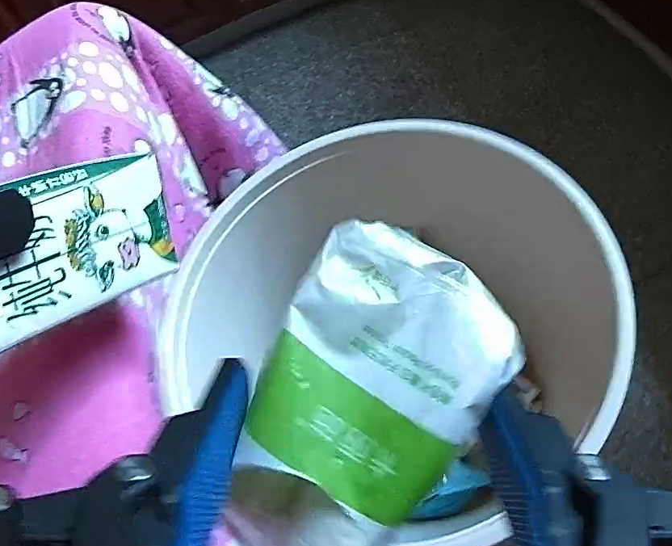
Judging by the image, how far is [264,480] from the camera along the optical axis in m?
0.110

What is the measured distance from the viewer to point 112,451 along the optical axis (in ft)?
0.564

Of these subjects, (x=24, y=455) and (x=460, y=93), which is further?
(x=460, y=93)

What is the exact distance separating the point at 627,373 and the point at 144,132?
0.309 m

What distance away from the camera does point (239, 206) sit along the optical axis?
1.063ft

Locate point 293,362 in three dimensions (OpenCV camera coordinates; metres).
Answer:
(-0.009, 0.020, 0.108)

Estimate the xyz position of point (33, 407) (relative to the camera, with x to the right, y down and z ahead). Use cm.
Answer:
(-13.2, 6.0, 18.3)

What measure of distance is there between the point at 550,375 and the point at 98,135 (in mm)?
354

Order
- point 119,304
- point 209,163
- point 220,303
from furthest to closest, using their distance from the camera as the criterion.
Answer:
point 209,163 > point 220,303 > point 119,304

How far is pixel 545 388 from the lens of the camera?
0.370 m

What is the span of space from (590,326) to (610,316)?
0.099 ft

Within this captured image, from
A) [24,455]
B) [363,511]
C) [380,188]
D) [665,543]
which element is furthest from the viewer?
[380,188]

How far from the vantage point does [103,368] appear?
19.3 cm

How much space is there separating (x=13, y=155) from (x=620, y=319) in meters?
0.378

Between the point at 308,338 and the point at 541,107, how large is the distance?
92.8 cm

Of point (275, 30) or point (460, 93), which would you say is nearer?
point (460, 93)

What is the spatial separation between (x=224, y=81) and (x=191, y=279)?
3.292 ft

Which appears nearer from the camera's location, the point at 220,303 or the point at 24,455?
the point at 24,455

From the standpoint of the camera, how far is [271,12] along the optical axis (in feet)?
3.823

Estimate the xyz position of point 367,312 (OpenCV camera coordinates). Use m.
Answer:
(0.007, 0.008, 0.104)

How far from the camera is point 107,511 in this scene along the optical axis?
2.65 inches

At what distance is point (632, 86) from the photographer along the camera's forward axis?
82.7cm

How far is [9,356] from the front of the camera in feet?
0.662
